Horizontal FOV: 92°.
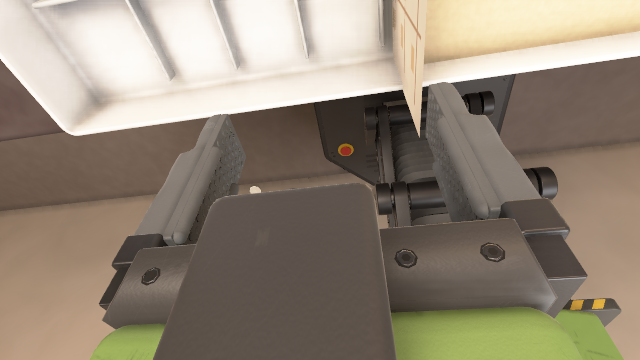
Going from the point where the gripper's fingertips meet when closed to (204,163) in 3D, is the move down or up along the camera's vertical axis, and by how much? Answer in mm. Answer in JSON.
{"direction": "down", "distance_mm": 21}

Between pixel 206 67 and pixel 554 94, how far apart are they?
4.015 ft

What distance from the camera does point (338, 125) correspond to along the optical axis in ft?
2.952

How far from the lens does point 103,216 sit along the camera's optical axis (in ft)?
4.688

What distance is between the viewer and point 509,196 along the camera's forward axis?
0.086 m

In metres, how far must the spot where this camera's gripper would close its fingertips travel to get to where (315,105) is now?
0.725

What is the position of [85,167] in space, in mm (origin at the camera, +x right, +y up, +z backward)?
(-1035, 55, -1375)

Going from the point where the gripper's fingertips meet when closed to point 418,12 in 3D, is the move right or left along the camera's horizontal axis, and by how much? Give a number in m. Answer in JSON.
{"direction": "right", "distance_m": 0.048}

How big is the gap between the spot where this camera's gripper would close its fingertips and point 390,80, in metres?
0.119

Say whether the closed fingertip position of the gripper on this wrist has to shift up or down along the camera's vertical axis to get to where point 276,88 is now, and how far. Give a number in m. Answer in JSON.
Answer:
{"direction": "up", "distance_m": 0.052}

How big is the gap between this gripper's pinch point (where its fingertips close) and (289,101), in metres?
0.109

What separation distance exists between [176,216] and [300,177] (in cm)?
127.7

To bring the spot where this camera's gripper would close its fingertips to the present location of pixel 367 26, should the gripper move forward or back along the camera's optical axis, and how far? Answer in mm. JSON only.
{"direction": "forward", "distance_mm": 108}

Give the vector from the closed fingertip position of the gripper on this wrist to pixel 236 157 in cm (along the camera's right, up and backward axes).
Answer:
(-4.6, -1.7, -0.1)

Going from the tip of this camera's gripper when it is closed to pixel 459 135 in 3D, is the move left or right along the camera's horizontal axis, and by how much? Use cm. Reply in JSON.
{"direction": "right", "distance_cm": 4.5}

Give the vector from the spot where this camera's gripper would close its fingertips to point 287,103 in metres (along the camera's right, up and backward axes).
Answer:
(-0.031, 0.034, -0.099)

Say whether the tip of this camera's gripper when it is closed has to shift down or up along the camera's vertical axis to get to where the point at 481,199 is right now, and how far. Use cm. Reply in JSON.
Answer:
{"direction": "down", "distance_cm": 3.4}

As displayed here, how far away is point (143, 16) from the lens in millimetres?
258

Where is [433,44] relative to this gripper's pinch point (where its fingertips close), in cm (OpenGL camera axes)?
(8.6, 8.0, -9.3)

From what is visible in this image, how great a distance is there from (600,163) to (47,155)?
7.272ft
